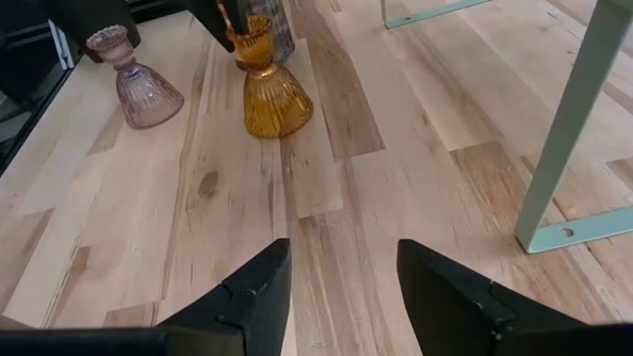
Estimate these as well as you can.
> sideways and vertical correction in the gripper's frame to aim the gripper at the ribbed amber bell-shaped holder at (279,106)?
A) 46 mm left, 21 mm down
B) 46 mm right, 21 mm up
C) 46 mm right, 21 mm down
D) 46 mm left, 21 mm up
D)
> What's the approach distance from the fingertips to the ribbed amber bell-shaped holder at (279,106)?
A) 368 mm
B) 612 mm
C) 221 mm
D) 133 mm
C)
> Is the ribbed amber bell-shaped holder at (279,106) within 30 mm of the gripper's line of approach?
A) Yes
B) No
B)
